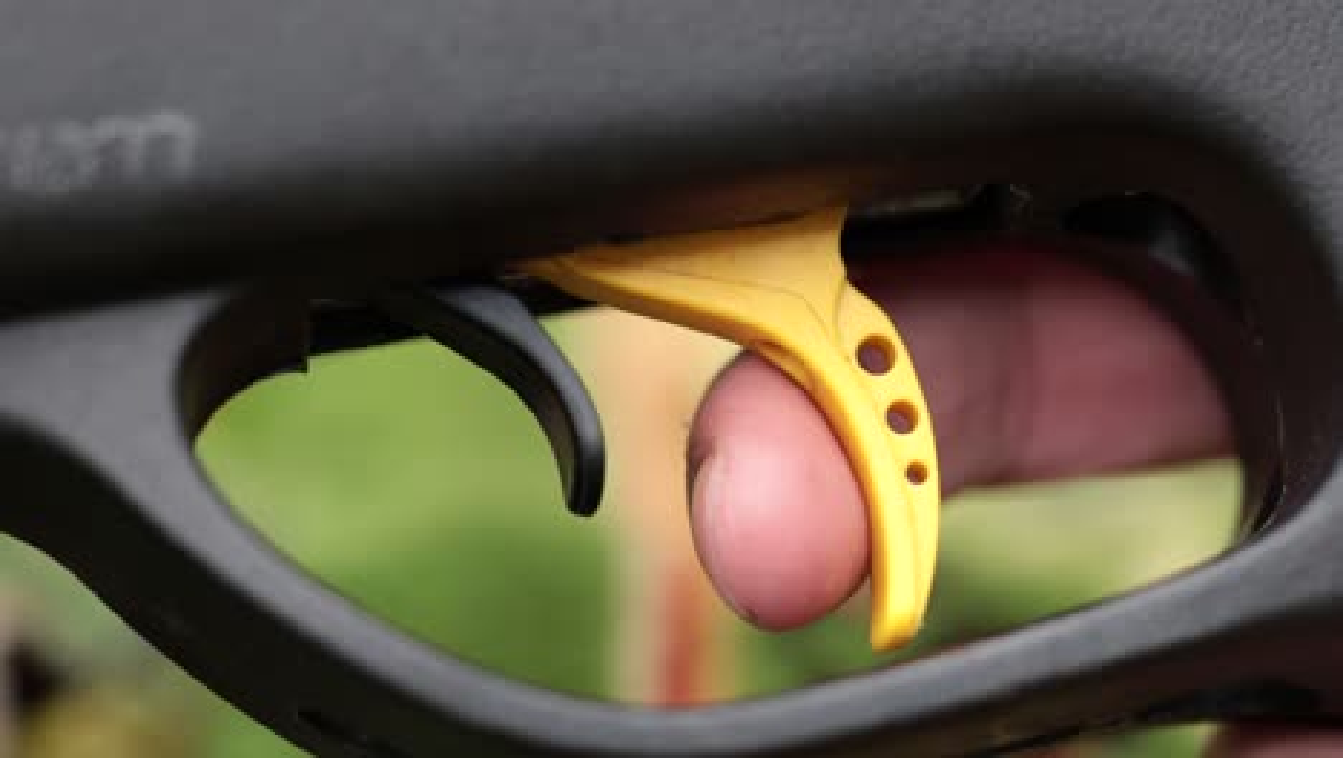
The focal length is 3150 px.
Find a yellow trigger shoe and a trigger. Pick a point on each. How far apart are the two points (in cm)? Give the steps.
Yellow trigger shoe: pixel (816, 351), depth ≈ 20.4 cm
Trigger: pixel (517, 368), depth ≈ 19.6 cm
Gap in the image plane ≈ 1.9 cm
Depth gap = 20.4 − 19.6 = 0.8 cm
Distance = √(gap in the image plane² + depth gap²) = √(1.9² + 0.8²) = 2.1 cm
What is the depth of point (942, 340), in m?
0.245
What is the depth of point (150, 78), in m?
0.182
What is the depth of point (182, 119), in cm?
18.3
